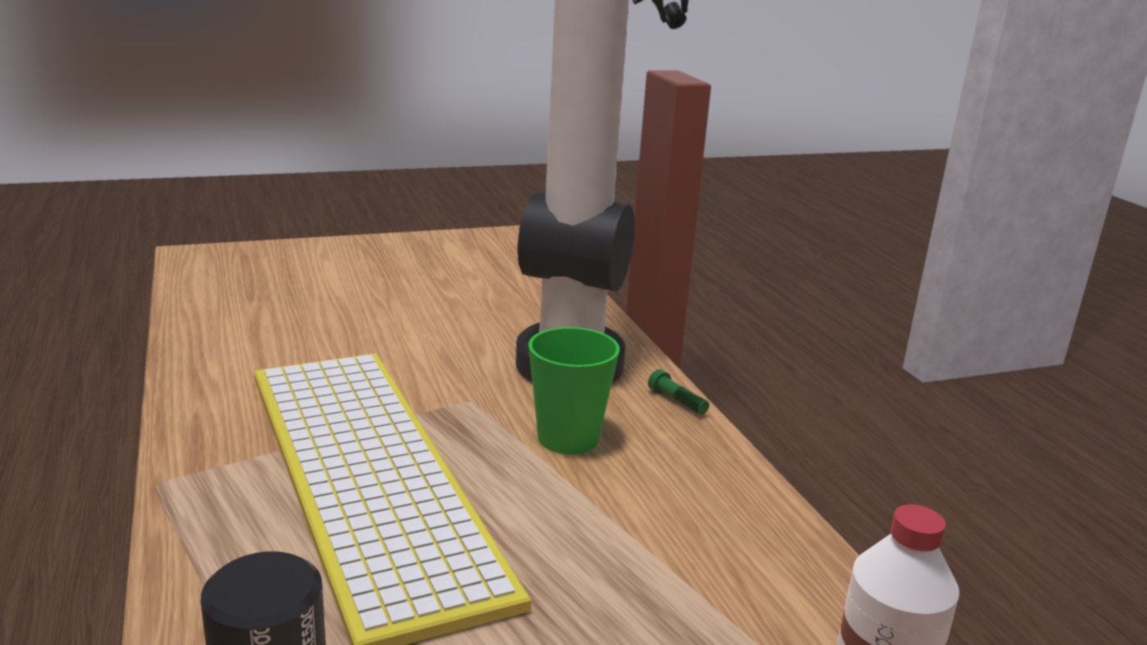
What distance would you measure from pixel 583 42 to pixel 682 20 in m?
0.39

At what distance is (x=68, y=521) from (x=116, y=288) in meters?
1.45

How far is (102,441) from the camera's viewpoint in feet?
8.49

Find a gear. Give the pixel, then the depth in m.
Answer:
(674, 15), 1.260 m

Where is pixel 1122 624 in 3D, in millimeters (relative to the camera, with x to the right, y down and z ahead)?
(1193, 656, 2145)

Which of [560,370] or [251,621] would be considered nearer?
[251,621]

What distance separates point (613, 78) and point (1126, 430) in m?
2.64

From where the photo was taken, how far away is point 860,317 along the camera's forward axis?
3.64 metres

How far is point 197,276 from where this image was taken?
1.28m

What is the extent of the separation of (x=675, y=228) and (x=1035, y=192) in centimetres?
148.7

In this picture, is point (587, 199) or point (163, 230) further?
point (163, 230)

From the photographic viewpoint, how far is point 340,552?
75.3cm

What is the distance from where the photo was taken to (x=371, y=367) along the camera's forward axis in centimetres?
103.6

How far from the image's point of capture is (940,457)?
2.75 meters

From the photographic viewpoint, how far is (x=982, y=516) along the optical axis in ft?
8.18

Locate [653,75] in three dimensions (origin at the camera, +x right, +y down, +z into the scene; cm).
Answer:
(17.0, -52.6, 210.0)

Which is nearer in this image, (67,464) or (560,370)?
(560,370)

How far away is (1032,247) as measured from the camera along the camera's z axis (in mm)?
3091

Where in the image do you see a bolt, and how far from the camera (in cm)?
(677,391), 102.7 cm
